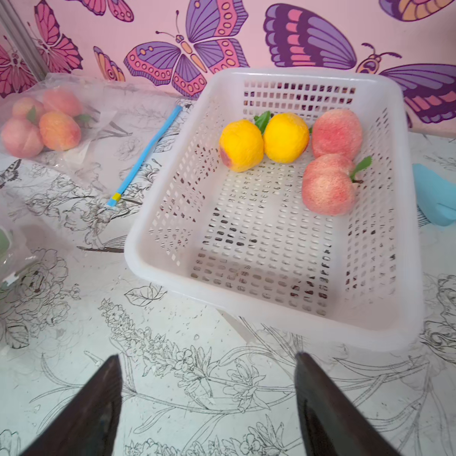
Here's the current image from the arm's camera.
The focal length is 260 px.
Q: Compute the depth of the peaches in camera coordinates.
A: The depth is 317 mm.
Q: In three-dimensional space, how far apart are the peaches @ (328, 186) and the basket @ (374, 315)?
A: Best guess: 148 mm.
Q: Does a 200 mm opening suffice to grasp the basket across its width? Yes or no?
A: No
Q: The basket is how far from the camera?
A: Depth: 230 mm.
